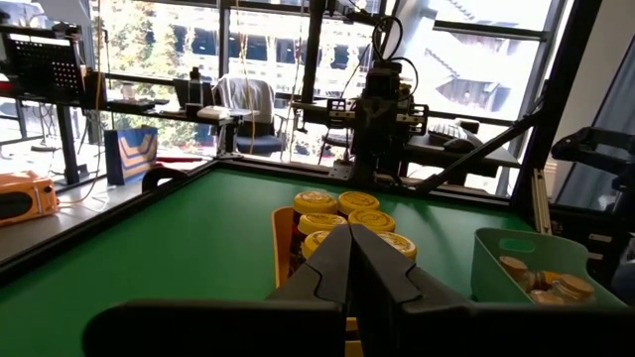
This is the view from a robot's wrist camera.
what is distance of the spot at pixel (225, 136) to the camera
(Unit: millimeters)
2427 mm
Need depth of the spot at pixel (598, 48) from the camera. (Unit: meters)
2.572 m
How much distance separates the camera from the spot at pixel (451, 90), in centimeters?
324.6 cm
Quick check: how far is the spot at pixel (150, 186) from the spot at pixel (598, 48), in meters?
3.415 m
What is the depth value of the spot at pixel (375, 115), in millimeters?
539 mm
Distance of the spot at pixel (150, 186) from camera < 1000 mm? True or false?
true
